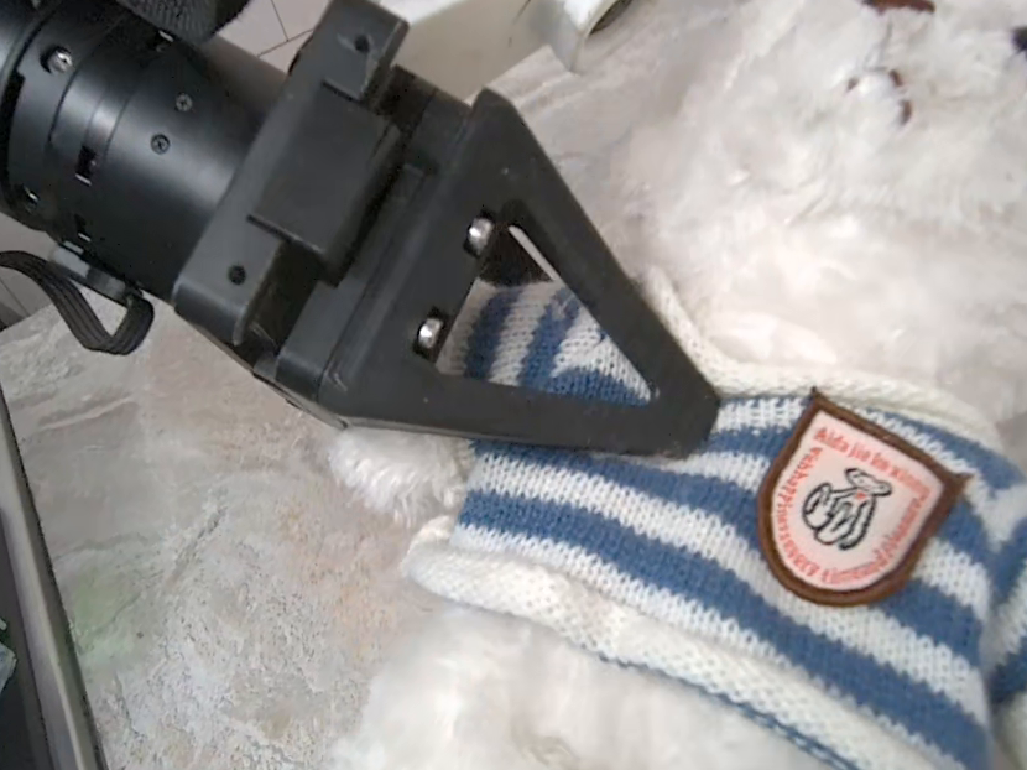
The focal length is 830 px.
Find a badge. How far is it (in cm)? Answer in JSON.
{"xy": [856, 495], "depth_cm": 15.8}
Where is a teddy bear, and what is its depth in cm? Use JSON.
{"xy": [741, 655], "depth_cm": 14.5}
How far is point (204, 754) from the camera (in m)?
0.296
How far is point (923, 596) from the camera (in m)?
0.150
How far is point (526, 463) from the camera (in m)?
0.179
